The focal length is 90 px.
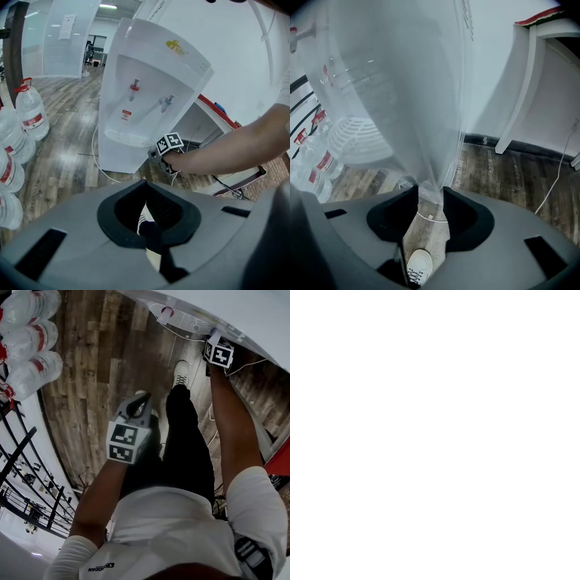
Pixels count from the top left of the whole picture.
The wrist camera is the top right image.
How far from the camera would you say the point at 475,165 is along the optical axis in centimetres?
51.7

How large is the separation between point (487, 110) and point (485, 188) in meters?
0.432

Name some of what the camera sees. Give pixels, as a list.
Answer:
- door (429, 169)

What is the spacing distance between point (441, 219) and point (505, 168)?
1.635 ft

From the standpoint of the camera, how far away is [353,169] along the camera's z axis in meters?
0.559

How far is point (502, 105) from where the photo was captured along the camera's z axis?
34.7 centimetres

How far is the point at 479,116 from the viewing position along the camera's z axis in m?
0.448

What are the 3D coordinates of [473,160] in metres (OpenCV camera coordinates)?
(0.256, 0.101, 0.541)

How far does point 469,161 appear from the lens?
539 mm

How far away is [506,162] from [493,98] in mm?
431

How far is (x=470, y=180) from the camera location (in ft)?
1.527

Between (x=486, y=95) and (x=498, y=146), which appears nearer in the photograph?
(x=486, y=95)

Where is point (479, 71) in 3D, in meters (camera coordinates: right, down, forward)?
(0.196, -0.314, 0.278)

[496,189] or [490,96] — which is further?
[496,189]

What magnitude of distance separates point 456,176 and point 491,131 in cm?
36.9

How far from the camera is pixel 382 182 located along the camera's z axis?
48.2 centimetres

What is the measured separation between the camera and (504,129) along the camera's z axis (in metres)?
0.438
